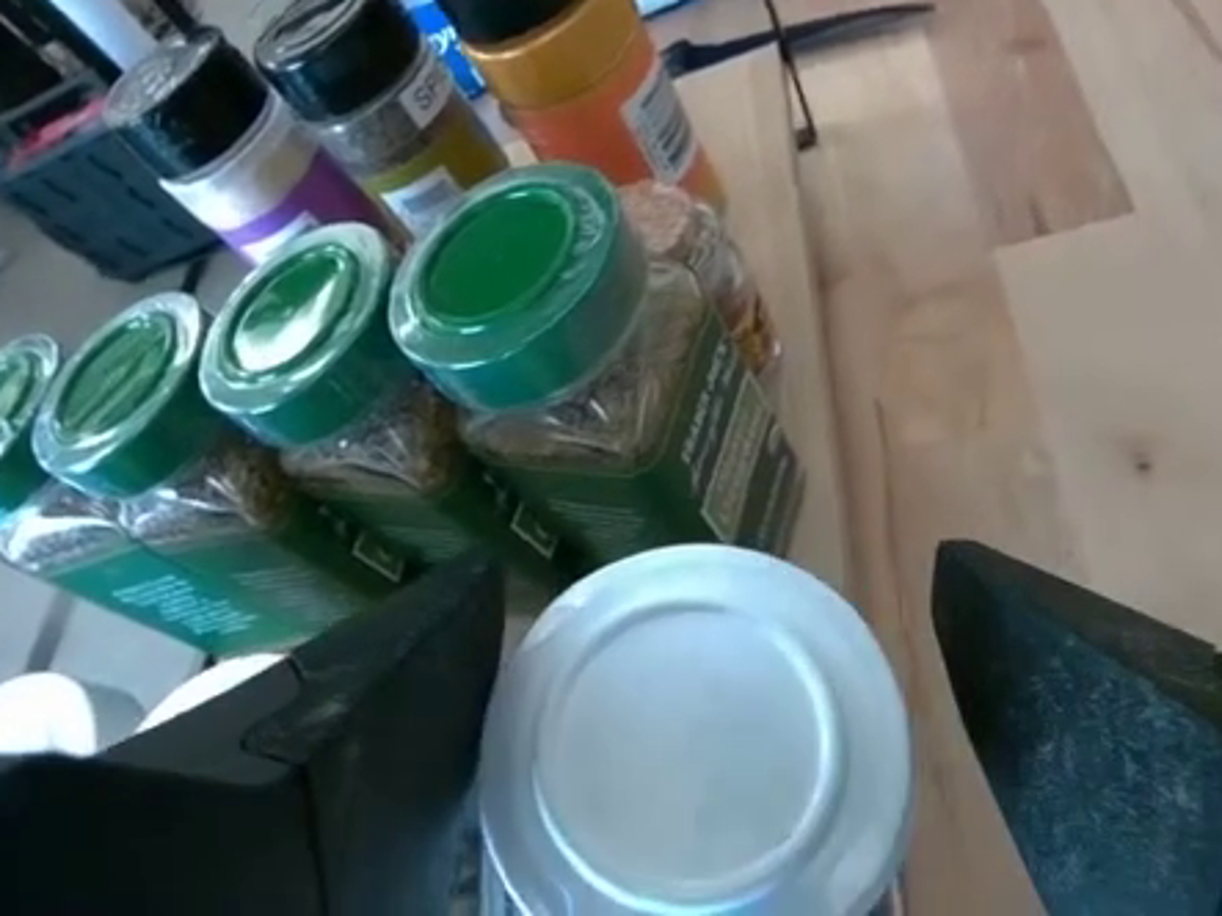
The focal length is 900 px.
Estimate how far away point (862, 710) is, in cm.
8.2
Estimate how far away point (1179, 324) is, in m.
0.254
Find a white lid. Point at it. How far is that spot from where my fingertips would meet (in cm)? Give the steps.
Where the fingertips would meet: at (725, 584), depth ≈ 11.0 cm
White lid: at (583, 754), depth ≈ 8.4 cm
Forward = object depth - fingertip depth = 8.4 - 11.0 = -2.6 cm
Right of the fingertips ≈ -1.6 cm
Down from the fingertips ≈ 1.2 cm
Total distance = √(forward² + right² + down²) = √((-2.6)² + (-1.6)² + 1.2²) = 3.3 cm
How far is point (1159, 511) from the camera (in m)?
0.229
